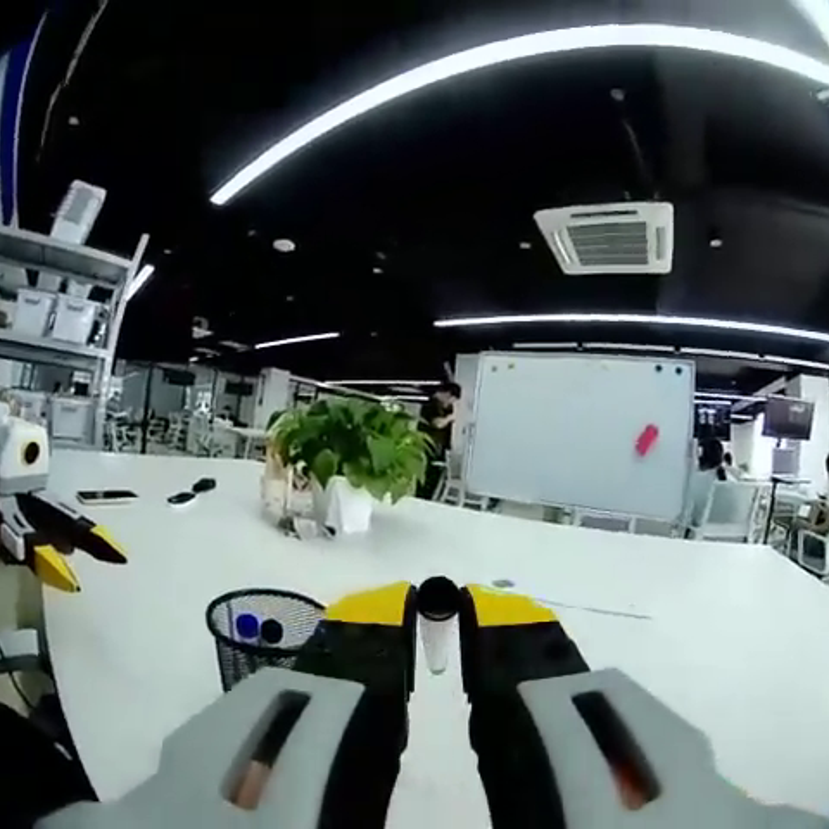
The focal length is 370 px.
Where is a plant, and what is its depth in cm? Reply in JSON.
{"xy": [365, 441], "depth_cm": 73.2}
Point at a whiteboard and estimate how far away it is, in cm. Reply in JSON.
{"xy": [560, 418], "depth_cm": 135.1}
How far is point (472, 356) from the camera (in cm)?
516.1
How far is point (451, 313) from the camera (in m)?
4.44
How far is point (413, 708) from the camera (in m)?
0.24
